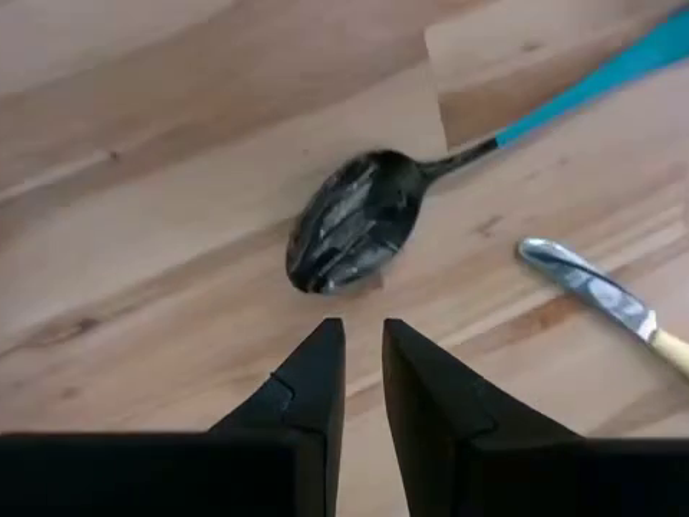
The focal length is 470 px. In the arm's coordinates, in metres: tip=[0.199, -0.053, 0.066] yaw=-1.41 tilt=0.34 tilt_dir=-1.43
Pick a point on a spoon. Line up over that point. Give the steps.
Spoon: at (356, 221)
Where the gripper would land: (314, 280)
Gap right in the image ≈ 0.016 m
Gap up in the image ≈ 0.016 m
Image right, in the arm's axes = (cos(yaw), sin(yaw)) = (cos(-1.41), sin(-1.41)) = (0.160, -0.987)
Image up, in the arm's axes = (-sin(yaw), cos(yaw)) = (0.987, 0.160)
Move = gap right × image right + gap up × image up = 0.016 × (0.160, -0.987) + 0.016 × (0.987, 0.160) = (0.018, -0.013) m
Target = tip + move = (0.199, -0.053) + (0.018, -0.013) = (0.217, -0.066) m
Distance to move = √(0.018² + (-0.013)²) = 0.022 m
Lined up before moving (within 0.02 m)? 0.022 ≥ 0.02, so no
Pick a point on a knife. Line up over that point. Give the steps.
Knife: at (544, 253)
Where the gripper would land: (314, 280)
Gap right in the image ≈ 0.113 m
Gap up in the image ≈ -0.012 m, ignoring height (the point only appears above the landing spot because of the viewpoint)
Image right, in the arm's axes = (cos(yaw), sin(yaw)) = (cos(-1.41), sin(-1.41)) = (0.160, -0.987)
Image up, in the arm's axes = (-sin(yaw), cos(yaw)) = (0.987, 0.160)
Move = gap right × image right + gap up × image up = 0.113 × (0.160, -0.987) + (-0.012) × (0.987, 0.160) = (0.006, -0.113) m
Target = tip + move = (0.199, -0.053) + (0.006, -0.113) = (0.205, -0.166) m
Distance to move = √(0.006² + (-0.113)²) = 0.113 m
Lined up before moving (within 0.02 m)? 0.113 ≥ 0.02, so no
